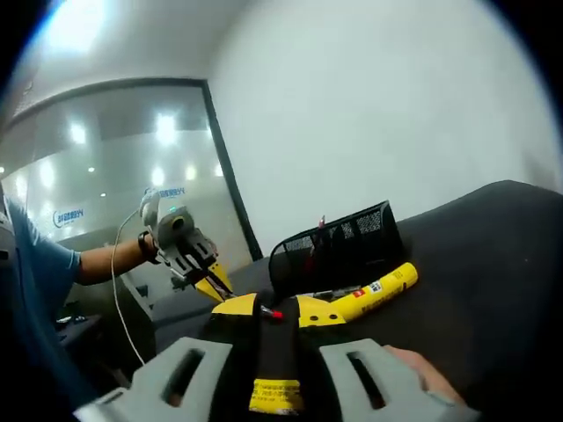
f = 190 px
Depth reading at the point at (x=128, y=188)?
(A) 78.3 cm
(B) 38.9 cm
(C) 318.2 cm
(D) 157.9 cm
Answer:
A
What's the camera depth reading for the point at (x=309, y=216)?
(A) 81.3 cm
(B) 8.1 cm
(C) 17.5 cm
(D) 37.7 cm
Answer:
A
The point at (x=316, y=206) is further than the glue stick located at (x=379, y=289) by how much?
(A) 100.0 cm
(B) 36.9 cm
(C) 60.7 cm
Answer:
C
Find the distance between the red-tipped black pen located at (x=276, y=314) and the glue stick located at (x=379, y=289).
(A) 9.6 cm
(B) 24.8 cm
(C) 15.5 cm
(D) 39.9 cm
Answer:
C
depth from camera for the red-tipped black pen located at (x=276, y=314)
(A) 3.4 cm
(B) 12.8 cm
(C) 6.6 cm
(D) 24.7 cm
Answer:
D
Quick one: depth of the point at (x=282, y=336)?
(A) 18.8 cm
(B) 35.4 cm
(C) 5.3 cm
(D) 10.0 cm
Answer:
A
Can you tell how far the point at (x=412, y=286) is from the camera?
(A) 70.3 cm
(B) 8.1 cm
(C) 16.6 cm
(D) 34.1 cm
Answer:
C
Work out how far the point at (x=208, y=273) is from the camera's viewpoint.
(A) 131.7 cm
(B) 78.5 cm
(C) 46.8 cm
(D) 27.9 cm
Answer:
D
